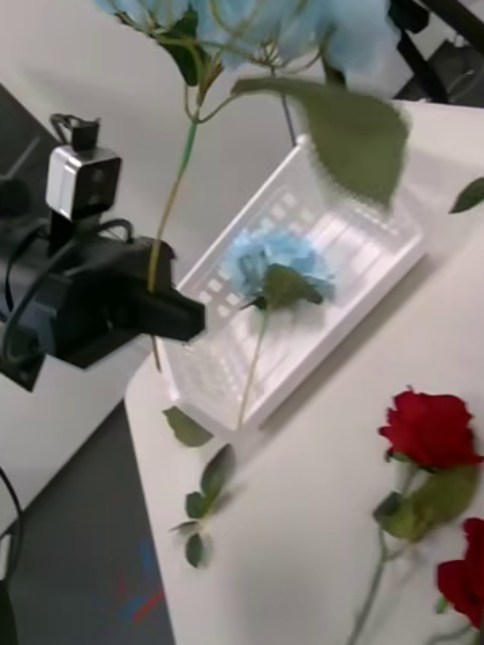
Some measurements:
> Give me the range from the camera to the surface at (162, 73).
208.3 centimetres
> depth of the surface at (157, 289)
34.9 centimetres
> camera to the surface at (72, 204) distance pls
33.9 centimetres
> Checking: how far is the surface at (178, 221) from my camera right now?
236.2 centimetres
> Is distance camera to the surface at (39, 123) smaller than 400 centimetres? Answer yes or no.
yes
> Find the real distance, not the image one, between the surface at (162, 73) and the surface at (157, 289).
199.5 centimetres
